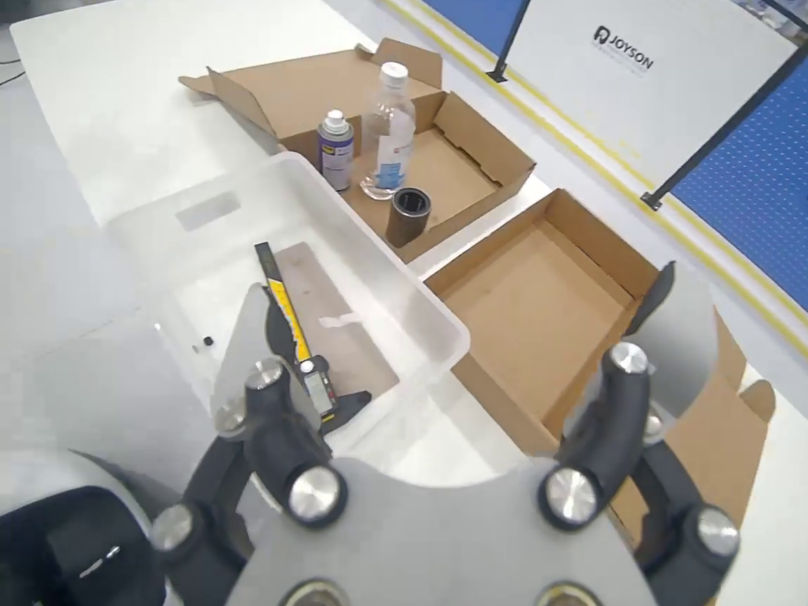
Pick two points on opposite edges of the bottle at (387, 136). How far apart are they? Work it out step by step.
Physical span: about 17.9 cm
Opposite edges: (387, 199), (388, 62)
Span in pixels = sqrt((388 - 387)^2 + (199 - 62)^2) = 137 px
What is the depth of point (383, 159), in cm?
43.3
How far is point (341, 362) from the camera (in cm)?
36.3
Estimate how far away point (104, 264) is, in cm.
103.5
